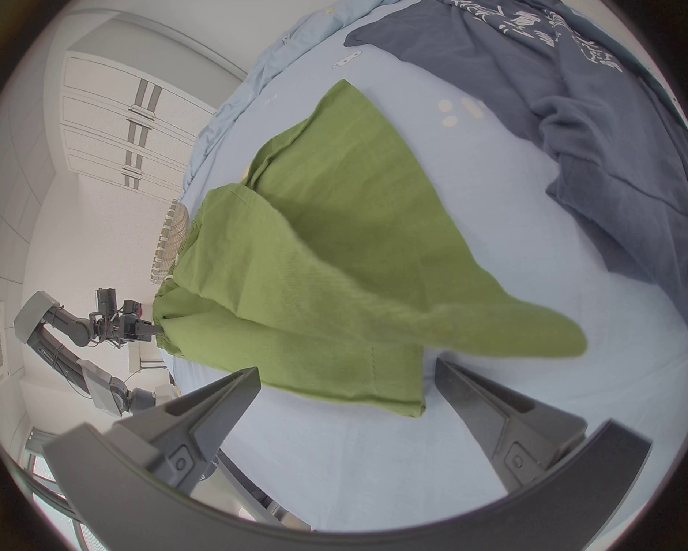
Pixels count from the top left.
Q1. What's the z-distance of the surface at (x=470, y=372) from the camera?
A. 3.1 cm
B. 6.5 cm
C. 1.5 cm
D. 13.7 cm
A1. B

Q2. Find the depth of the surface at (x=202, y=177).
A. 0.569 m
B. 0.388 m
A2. A

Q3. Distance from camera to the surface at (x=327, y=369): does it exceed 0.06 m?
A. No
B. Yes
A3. B

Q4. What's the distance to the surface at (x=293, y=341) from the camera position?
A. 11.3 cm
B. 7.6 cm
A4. A

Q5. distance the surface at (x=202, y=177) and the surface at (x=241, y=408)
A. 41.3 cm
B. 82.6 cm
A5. B

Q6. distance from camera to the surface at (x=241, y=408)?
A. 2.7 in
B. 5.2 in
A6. A

